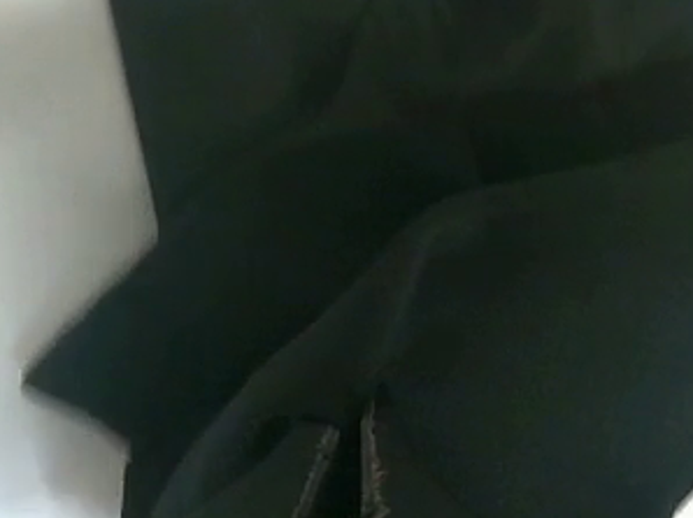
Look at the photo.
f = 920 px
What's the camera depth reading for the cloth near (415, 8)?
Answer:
231 millimeters
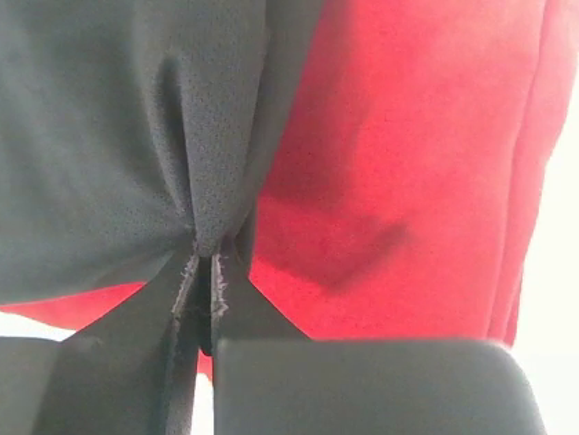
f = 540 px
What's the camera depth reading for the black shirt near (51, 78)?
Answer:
187 millimeters
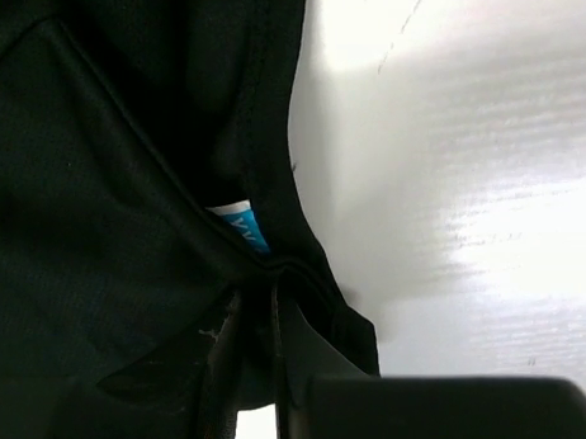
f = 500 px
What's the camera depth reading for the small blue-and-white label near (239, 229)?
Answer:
142 millimeters
